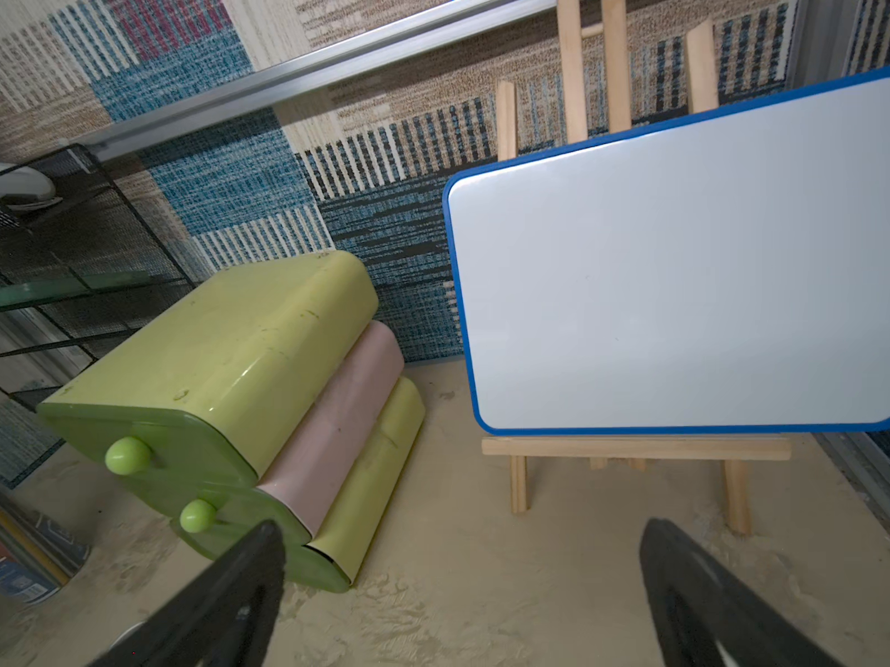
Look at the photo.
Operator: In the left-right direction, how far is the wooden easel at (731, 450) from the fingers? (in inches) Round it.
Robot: Right: 8 in.
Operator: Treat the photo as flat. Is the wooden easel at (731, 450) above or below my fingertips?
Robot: Above.
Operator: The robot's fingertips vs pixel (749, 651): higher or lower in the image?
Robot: Higher.
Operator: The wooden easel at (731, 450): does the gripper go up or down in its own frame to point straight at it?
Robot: Down.
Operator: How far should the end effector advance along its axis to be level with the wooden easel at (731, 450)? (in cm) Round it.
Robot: 15 cm.
